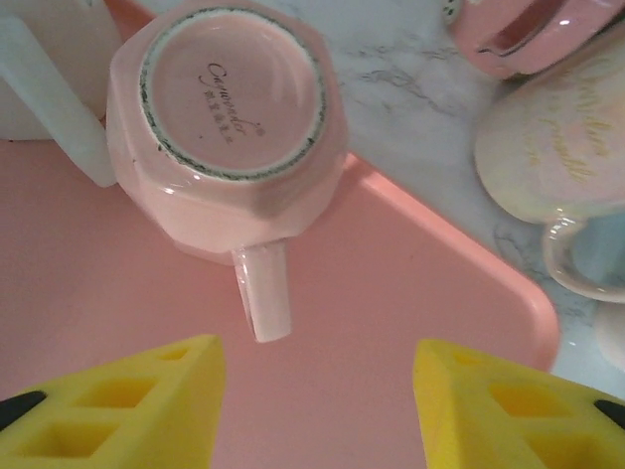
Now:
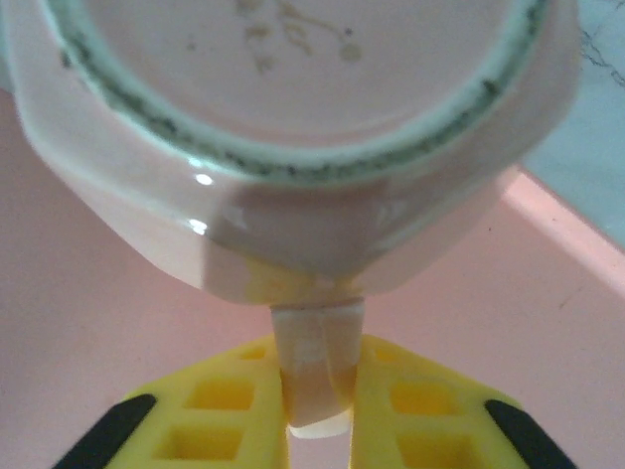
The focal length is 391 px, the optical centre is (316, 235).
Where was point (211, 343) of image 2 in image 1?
[170, 307]
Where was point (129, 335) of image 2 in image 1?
[107, 308]
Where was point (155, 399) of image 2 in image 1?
on the gripper
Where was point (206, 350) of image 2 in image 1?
[167, 312]
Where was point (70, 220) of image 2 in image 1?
[51, 226]
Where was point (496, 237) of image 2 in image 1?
[364, 215]
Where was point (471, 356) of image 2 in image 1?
[356, 296]
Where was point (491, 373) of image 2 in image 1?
[370, 306]
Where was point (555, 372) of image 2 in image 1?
[412, 301]
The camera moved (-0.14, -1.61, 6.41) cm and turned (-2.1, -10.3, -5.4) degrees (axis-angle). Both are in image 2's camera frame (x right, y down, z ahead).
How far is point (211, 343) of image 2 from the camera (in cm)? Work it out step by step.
Same point in image 1: (170, 307)
Lens distortion: small
Corrected for the turn = (170, 307) rotated by (2.1, 10.3, 5.4) degrees = (241, 279)
Parallax in y = 279 - 343 = -64 px
Pixels from centre = 279 - 235 = 44 px
Depth = (focal length * move down - pixels from centre * move ahead) / parallax = (391 * (-1.61) - 44 * 6.41) / (-64) = (-629.51 - 282.04) / (-64) = -911.55 / (-64) = 14.2 cm
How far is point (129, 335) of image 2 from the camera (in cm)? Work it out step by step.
Same point in image 1: (107, 308)
Lens distortion: small
Corrected for the turn = (107, 308) rotated by (2.1, 10.3, 5.4) degrees = (186, 273)
Parallax in y = 273 - 335 = -62 px
Pixels from centre = 273 - 235 = 38 px
Depth = (focal length * move down - pixels from centre * move ahead) / parallax = (391 * (-1.61) - 38 * 6.41) / (-62) = (-629.51 - 243.58) / (-62) = -873.09 / (-62) = 14.1 cm
